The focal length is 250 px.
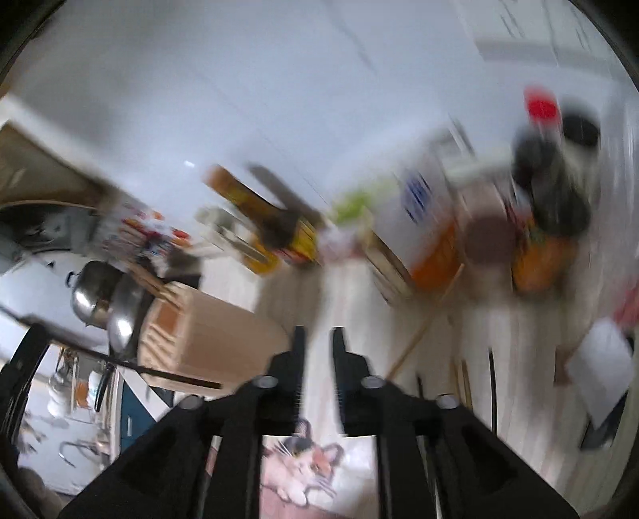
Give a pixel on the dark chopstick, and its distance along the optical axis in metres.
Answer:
[493,393], 0.224 metres

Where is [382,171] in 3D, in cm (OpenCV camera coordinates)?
(7.2, -11.2, 25.6)

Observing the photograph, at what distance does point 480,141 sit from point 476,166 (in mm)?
33

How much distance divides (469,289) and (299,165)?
291mm

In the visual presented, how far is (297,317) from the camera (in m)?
0.428

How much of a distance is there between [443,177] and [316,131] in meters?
0.154

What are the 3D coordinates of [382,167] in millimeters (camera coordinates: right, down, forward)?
(71, -118, 256)

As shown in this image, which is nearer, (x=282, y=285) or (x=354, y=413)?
(x=354, y=413)

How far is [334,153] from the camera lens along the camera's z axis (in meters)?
0.290

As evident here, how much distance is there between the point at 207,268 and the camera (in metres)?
0.656

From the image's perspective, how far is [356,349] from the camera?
1.151 ft

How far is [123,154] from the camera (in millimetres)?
303

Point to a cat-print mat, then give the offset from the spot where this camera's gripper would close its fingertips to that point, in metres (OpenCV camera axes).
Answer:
[304, 467], offset (-0.025, 0.278, 0.173)

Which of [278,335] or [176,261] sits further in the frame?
[176,261]

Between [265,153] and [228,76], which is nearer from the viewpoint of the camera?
[228,76]

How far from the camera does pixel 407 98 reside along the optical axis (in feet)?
0.630

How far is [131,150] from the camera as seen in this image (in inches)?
11.64

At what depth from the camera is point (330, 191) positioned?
363 millimetres

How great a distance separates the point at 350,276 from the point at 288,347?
157 mm

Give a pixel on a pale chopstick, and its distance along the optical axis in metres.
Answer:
(404,358), 0.302 metres
